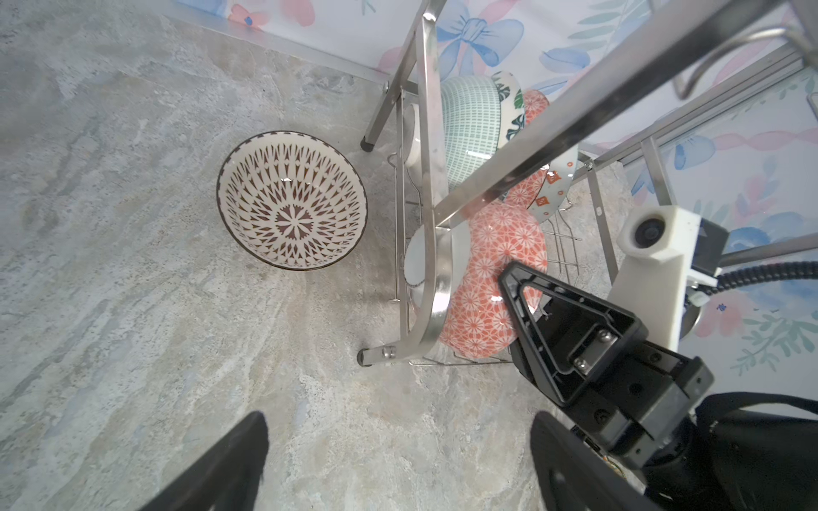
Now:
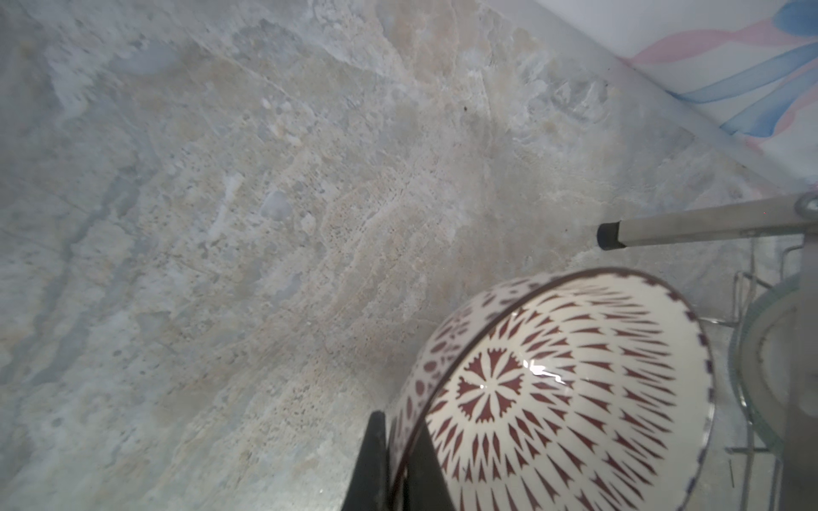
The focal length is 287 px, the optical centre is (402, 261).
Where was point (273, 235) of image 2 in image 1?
[165, 142]
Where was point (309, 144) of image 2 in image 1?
[179, 107]
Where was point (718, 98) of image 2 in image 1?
hidden
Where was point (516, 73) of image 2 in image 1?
[292, 75]
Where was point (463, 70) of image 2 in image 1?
[260, 75]
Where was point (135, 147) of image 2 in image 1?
[96, 109]
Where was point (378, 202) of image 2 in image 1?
[220, 129]
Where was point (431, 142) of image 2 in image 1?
[246, 104]
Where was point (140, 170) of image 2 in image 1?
[99, 118]
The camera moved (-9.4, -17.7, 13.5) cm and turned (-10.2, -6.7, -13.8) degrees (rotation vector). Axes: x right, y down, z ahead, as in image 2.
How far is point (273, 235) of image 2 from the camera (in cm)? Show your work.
Same point in image 1: (165, 142)
Lens distortion: small
Corrected for the turn = (165, 142) rotated by (10.2, 6.7, 13.8) degrees = (236, 37)
Shift in y = 37 - 235 = -198 px
Pixels from centre = 37 - 261 = -224 px
Depth = (focal length * move down - pixels from centre * move ahead) / shift = (287 * (-17.7) - (-224) * 13.5) / (-198) = (-5079.9 - (-3024)) / (-198) = -2055.9 / (-198) = 10.4 cm
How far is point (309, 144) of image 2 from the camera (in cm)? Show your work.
Same point in image 1: (179, 107)
Lens distortion: small, but non-square pixels can throw off triangulation
Estimated depth ≈ 11.8 cm
